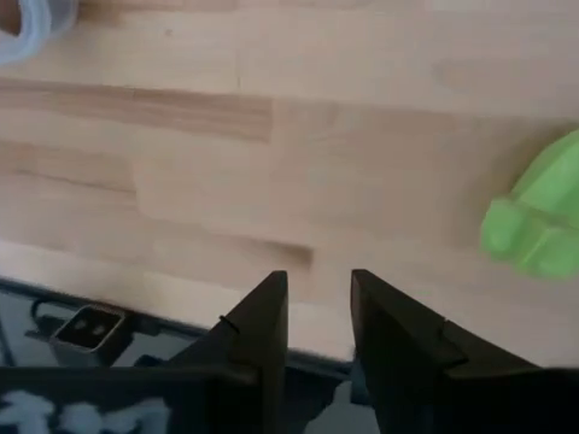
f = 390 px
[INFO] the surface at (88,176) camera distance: 28.5 cm
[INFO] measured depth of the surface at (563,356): 24.2 cm
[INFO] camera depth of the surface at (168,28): 22.6 cm
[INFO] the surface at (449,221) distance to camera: 22.8 cm
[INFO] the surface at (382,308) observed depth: 7.9 cm
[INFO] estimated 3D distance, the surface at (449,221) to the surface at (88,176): 25.0 cm
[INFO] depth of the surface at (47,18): 20.1 cm
